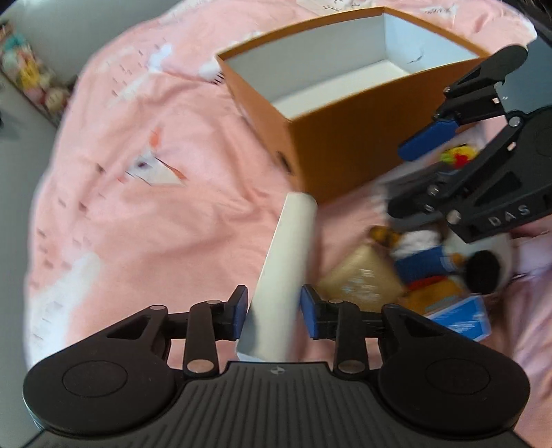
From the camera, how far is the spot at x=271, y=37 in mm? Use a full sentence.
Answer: The z-distance from the camera to the spot at x=271, y=37 is 261 millimeters.
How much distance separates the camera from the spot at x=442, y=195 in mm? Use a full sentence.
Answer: The distance from the camera to the spot at x=442, y=195 comes out to 102 millimeters.
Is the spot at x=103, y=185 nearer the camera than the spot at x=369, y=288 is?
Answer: no
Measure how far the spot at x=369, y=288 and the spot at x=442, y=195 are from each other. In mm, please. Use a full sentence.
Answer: In the real scene, the spot at x=369, y=288 and the spot at x=442, y=195 are separated by 101 millimeters, point to point.
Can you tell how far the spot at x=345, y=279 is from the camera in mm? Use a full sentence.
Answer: The camera sees the spot at x=345, y=279 at a depth of 190 millimeters.
